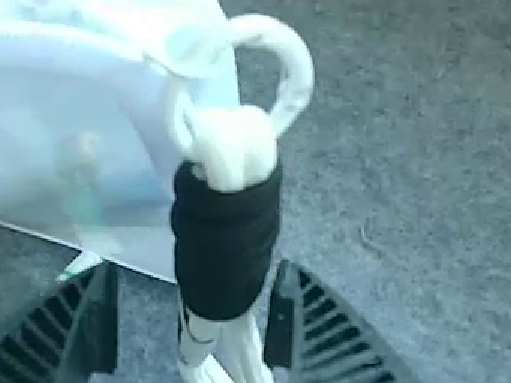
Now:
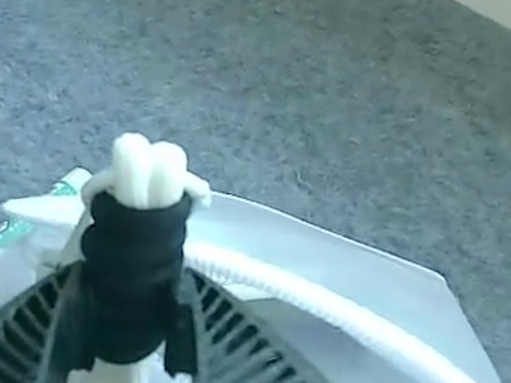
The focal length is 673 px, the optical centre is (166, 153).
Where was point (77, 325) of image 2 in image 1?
on the gripper
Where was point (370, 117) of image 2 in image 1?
[446, 143]
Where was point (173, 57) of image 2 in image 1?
hidden
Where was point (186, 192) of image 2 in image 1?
moved
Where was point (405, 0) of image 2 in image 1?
out of view
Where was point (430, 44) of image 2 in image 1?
[510, 37]
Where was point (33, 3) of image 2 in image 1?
hidden
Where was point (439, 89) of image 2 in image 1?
out of view
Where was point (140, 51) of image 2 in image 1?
hidden
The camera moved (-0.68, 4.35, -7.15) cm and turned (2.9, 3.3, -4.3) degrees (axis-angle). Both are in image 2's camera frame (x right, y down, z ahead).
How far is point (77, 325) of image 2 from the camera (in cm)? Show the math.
Match in image 1: it moves with the camera, so can't triangulate
Depth by eye ≈ 11.8 cm
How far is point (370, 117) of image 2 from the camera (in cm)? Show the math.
Match in image 1: (446, 143)
Lens distortion: small
Corrected for the turn = (446, 143) rotated by (-2.9, -3.3, 4.3) degrees = (401, 196)
Disparity in y = 196 - 117 = 79 px
Pixels from centre = 196 - 153 = 43 px
Depth = (focal length × move down - pixels from centre × move ahead) / disparity = (673 × 4.35 - 43 × (-7.15)) / 79 = (2927.55 - (-307.45)) / 79 = 3235 / 79 = 40.9 cm
